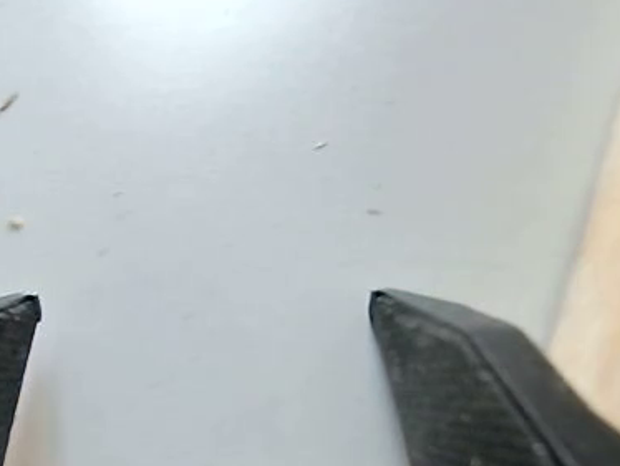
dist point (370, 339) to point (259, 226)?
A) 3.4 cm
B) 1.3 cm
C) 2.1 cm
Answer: A
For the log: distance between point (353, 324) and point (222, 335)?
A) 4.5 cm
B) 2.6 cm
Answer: B
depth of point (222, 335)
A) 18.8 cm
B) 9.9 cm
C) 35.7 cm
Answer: B
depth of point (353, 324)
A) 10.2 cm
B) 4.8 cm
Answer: A
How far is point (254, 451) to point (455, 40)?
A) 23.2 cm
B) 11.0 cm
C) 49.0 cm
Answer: B
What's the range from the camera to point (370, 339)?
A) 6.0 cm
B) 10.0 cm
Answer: B
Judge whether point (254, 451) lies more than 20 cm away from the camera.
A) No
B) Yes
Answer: A
